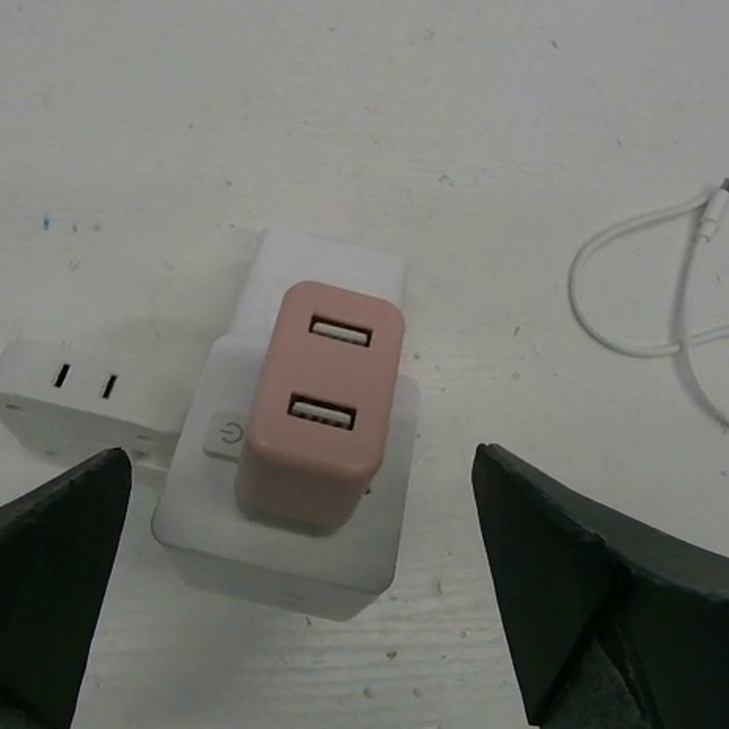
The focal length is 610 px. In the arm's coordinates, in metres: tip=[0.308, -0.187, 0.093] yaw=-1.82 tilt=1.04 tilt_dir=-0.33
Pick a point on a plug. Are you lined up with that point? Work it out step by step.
Plug: pixel (315, 446)
Going straight down, the gripper lands at: (303, 458)
Offset right in the image: about 0.000 m
Offset up in the image: about 0.001 m
Image right, in the arm's axes = (cos(yaw), sin(yaw)) = (cos(-1.82), sin(-1.82)) = (-0.247, -0.969)
Image up, in the arm's axes = (-sin(yaw), cos(yaw)) = (0.969, -0.247)
Move = offset right * image right + offset up * image up = 0.000 * (-0.247, -0.969) + 0.001 * (0.969, -0.247) = (0.001, 0.000) m
Goal = tip + move = (0.308, -0.187) + (0.001, 0.000) = (0.309, -0.187) m
Length of the move = sqrt(0.001^2 + 0.000^2) = 0.001 m
Lined up (within 0.02 m)? 0.001 < 0.02, so yes
